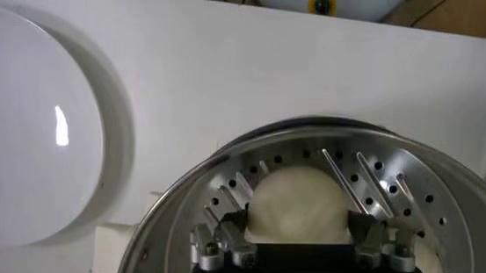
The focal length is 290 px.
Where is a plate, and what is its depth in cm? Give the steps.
Location: (50, 125)
Edge pixels: (51, 37), (51, 234)
Apparent size = 234 - 37 = 197 px
Physical size: about 26.9 cm
Depth = focal length * physical size / apparent size = 290 * 26.9 / 197 = 39.6 cm
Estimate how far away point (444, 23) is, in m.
1.031
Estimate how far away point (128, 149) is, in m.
0.403
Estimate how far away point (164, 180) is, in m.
0.409
